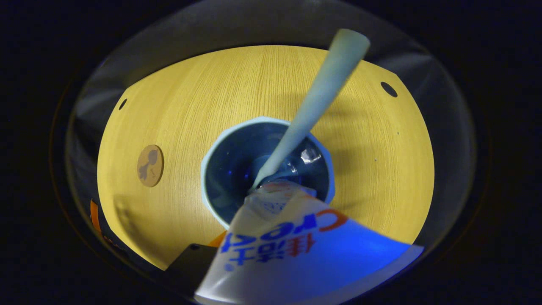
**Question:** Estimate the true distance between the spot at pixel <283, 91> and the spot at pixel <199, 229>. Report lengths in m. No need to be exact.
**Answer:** 0.27 m or so.

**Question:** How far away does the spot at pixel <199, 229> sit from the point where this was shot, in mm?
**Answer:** Somewhere near 144 mm.

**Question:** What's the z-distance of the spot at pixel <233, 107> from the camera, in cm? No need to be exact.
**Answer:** 19 cm or so.

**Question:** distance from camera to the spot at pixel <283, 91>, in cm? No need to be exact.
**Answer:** Approximately 19 cm.

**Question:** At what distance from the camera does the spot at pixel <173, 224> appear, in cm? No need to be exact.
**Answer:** Roughly 14 cm.

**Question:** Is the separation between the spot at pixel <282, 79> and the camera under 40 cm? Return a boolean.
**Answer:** True

